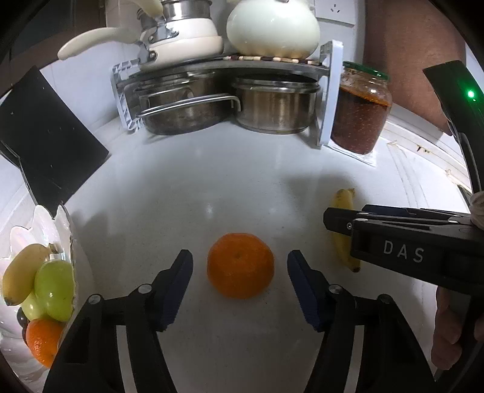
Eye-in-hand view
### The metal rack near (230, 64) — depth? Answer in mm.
Roughly 203 mm.

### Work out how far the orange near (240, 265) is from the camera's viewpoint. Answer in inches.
Roughly 4.2 in.

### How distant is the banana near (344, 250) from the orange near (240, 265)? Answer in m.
Roughly 0.086 m.

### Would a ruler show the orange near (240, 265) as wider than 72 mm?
No.

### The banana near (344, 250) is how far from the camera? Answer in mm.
Roughly 129 mm.

